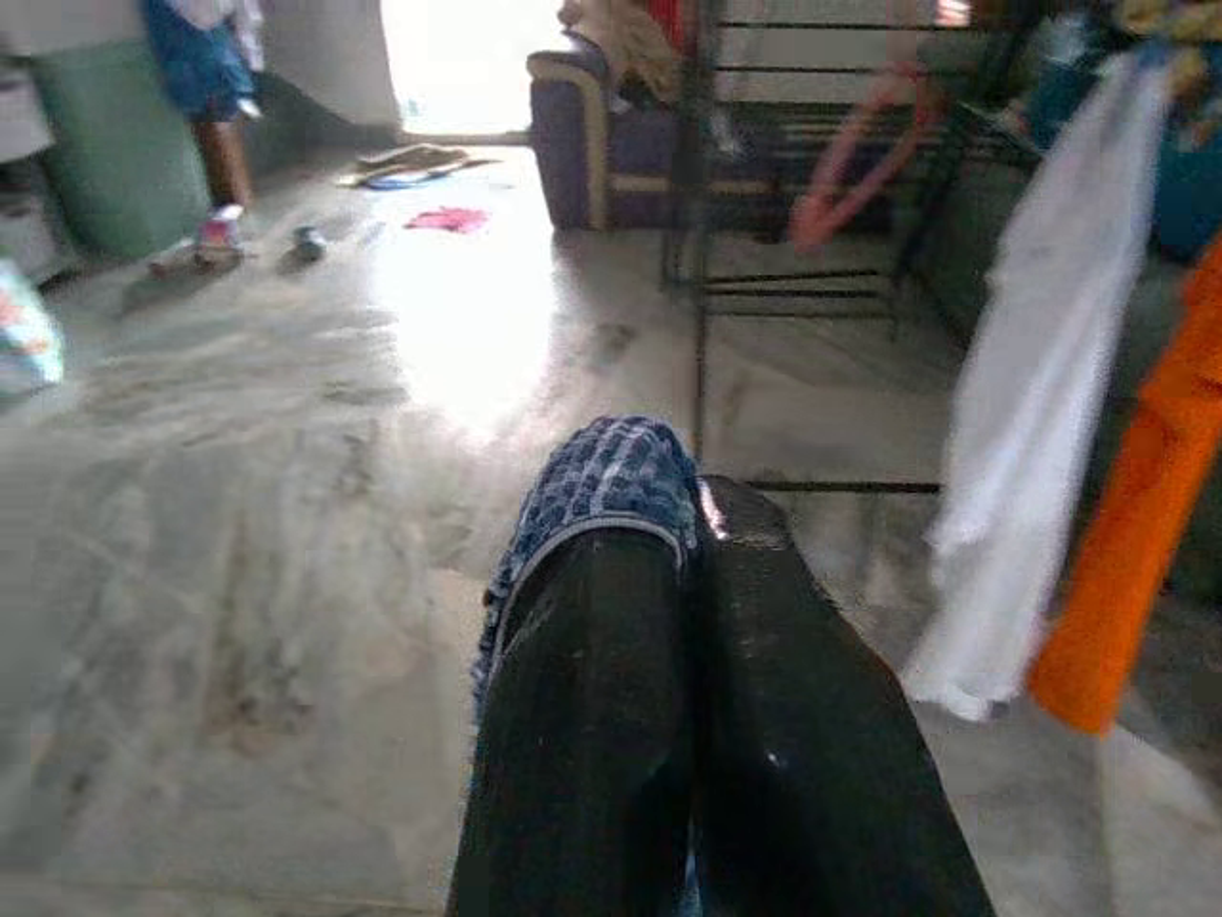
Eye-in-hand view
Which side of the photo is the garment seen at [1079, 673] not on, right or left? left
Which side of the image, left or right, is nearer to the garment seen at [1079, 673]? right
